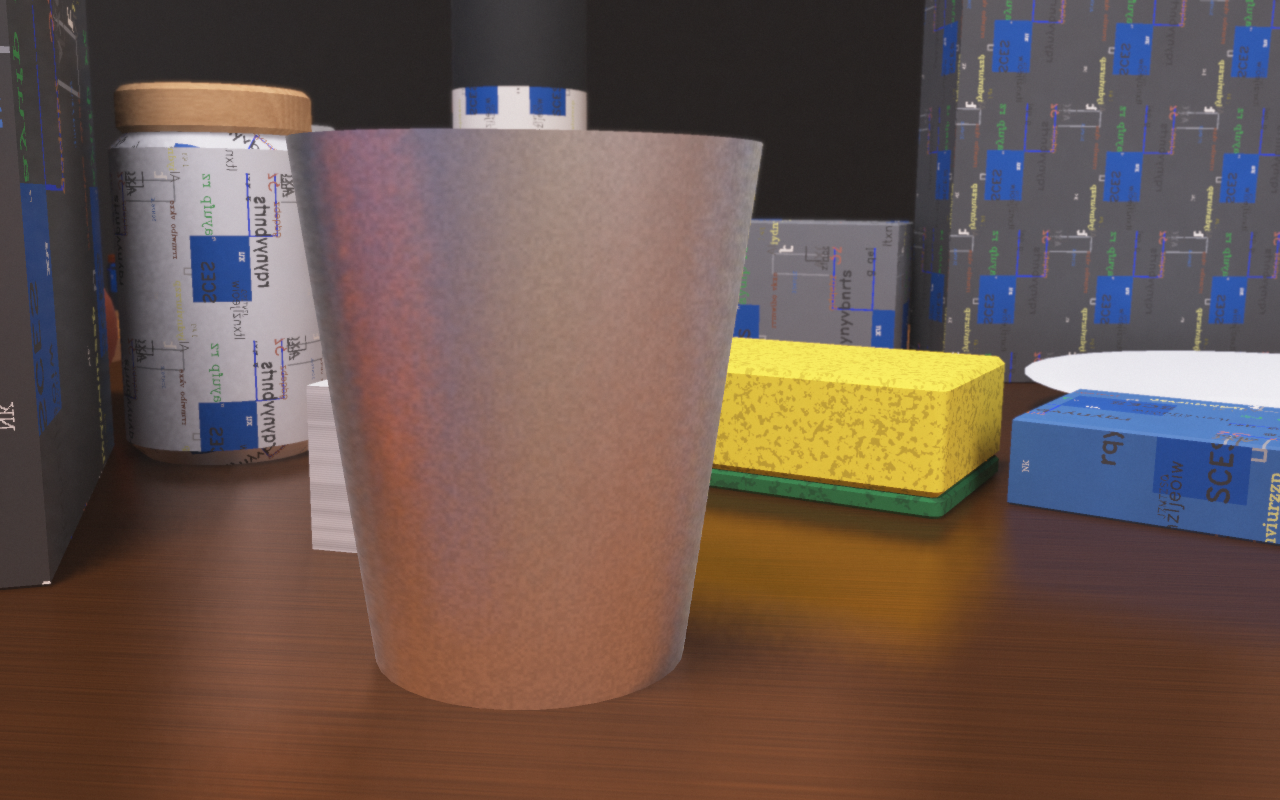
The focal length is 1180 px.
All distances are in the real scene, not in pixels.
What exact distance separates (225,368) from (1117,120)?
1.402 ft

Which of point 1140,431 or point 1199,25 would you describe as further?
point 1199,25

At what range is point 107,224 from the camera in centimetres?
356.2

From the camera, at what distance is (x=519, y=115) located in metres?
0.742

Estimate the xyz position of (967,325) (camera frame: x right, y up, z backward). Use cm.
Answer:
(16.0, 3.6, -57.9)

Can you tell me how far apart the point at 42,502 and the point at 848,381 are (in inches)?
8.26

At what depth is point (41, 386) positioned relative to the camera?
10.61 inches

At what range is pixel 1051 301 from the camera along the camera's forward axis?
1.907 feet

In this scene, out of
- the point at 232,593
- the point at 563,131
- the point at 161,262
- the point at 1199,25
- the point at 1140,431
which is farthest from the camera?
the point at 1199,25

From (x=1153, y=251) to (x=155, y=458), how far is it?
0.464 m

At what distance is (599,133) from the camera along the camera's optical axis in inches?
7.09

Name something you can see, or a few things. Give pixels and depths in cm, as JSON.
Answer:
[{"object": "jar", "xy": [212, 273], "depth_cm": 37.6}]

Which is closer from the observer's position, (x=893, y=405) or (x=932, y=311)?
(x=893, y=405)

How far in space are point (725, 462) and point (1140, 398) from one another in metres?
0.139

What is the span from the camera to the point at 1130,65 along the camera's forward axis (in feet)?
1.855

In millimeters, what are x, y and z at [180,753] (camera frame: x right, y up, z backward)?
(-74, -57, -190)

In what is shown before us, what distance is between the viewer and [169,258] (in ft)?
1.229

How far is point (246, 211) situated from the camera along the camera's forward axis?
0.377 metres
